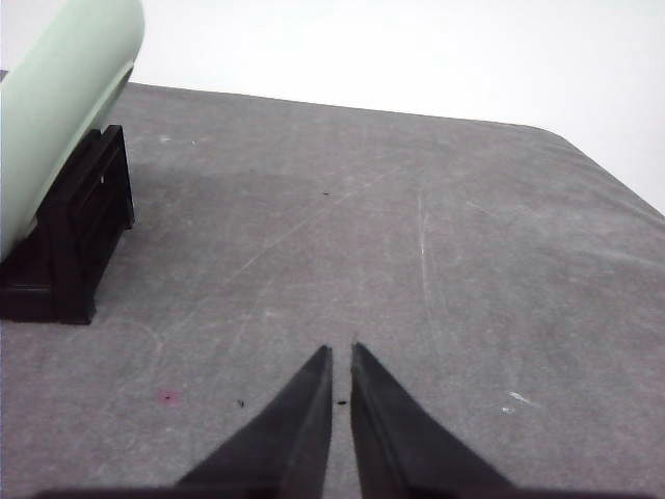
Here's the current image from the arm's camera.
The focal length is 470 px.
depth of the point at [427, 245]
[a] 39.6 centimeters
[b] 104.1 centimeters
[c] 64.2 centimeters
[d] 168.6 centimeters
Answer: a
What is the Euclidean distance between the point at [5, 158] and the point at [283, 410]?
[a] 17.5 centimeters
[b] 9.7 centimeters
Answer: a
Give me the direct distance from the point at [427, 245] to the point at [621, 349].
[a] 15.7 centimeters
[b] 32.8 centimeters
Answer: a
